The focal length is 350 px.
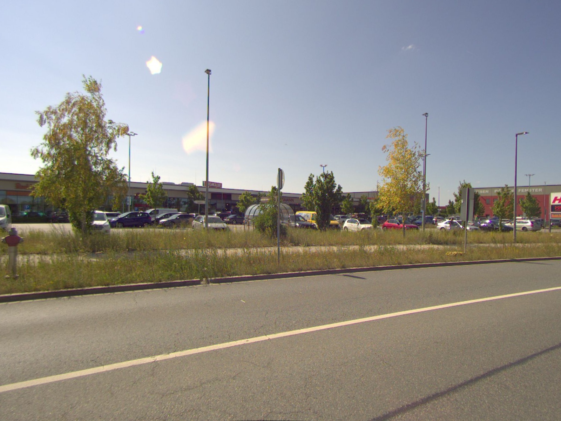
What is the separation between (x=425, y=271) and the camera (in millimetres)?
9864

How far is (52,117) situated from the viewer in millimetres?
12649

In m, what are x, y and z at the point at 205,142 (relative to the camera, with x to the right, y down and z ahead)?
(-4.83, -4.24, 22.31)

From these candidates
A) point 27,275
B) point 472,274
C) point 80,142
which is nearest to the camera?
point 27,275

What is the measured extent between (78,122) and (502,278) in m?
14.4

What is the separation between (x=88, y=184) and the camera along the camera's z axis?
12907 millimetres

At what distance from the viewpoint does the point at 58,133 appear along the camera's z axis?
41.8ft

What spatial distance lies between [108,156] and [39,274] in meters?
8.62

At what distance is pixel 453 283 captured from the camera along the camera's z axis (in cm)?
800

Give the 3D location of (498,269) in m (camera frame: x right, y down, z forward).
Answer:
(6.58, 1.70, 10.60)

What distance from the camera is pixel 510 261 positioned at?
12858mm

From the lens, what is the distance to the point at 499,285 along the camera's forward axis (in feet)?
26.0

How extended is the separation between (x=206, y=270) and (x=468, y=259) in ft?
32.2

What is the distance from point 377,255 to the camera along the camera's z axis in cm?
1330

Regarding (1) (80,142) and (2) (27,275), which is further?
(1) (80,142)

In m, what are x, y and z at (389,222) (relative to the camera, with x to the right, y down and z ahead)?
(11.01, 1.18, 35.27)

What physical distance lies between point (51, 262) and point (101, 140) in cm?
811

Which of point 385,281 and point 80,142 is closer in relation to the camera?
point 385,281

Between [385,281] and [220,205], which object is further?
[220,205]

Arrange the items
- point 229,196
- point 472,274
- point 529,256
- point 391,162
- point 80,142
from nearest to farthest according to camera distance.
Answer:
point 472,274 → point 80,142 → point 529,256 → point 391,162 → point 229,196

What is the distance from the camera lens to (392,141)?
2234 cm

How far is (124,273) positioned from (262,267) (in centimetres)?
322

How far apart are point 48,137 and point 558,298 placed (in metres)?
15.8
